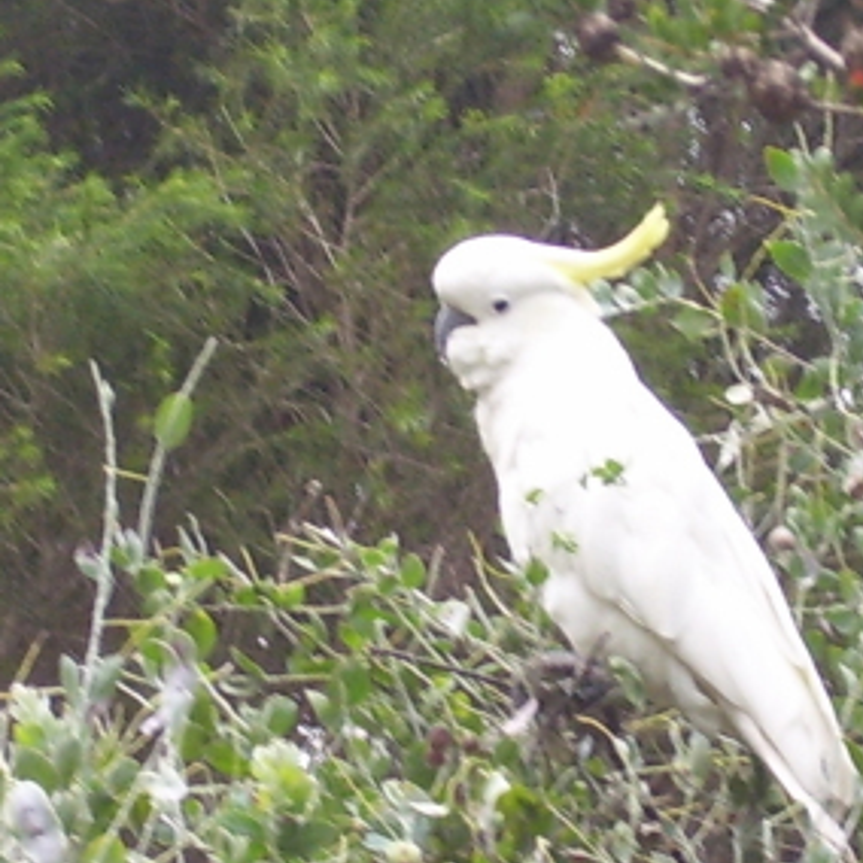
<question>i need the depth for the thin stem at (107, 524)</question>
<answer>1.58 metres</answer>
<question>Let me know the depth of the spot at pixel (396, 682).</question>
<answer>1.90 metres</answer>
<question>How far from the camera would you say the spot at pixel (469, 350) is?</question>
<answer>2.30 metres</answer>
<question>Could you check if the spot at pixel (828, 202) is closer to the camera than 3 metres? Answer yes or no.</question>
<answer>Yes</answer>
